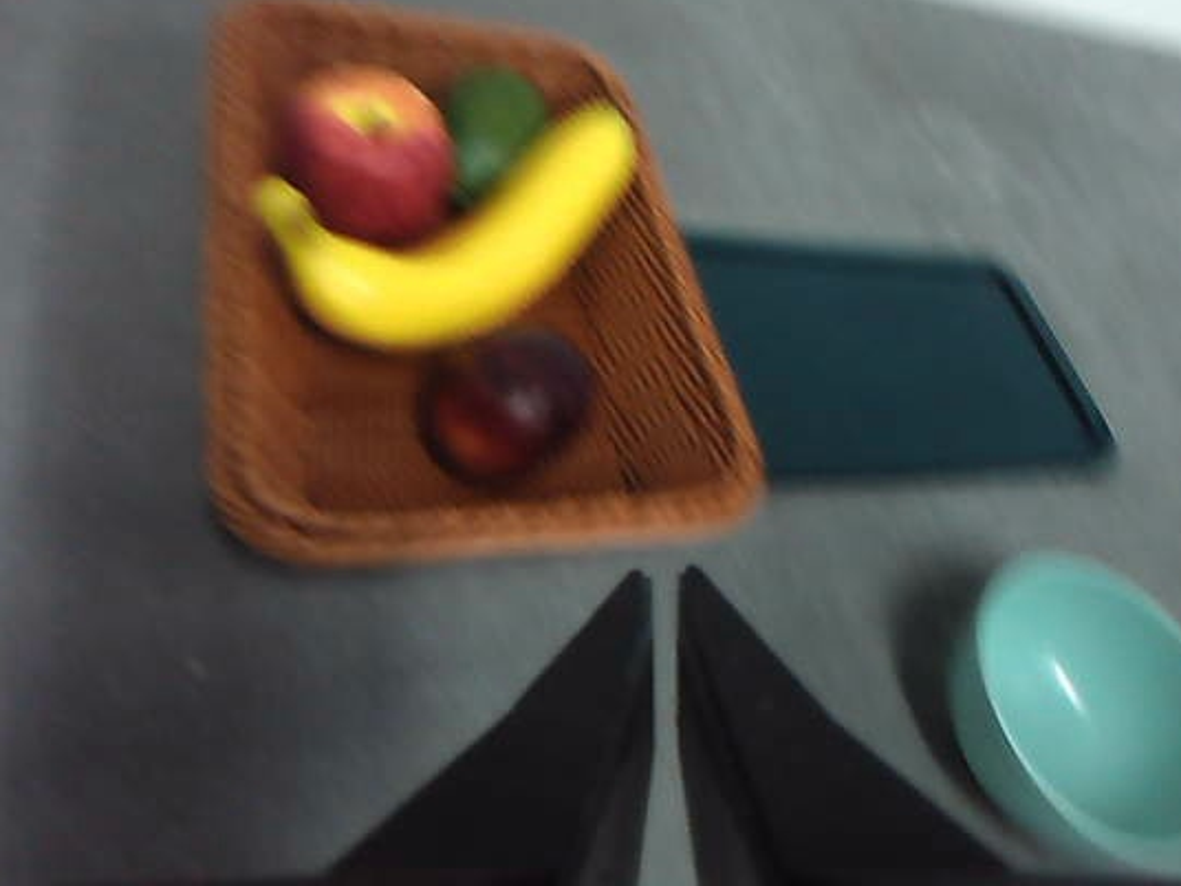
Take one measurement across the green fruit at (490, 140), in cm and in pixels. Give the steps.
True span: about 4.0 cm
Edge pixels: (446, 103), (515, 162)
Span in pixels = sqrt((515 - 446)^2 + (162 - 103)^2) = 91 px
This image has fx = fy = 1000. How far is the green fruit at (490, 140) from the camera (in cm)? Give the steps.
Distance = focal length * true span / span in pixels = 1000 * 4.0 / 91 = 44.0 cm
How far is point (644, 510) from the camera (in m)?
0.354
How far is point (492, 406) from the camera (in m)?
0.363
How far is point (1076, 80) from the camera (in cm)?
89.3
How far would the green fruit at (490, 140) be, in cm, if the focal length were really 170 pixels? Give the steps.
Distance = focal length * true span / span in pixels = 170 * 4.0 / 91 = 7.5 cm
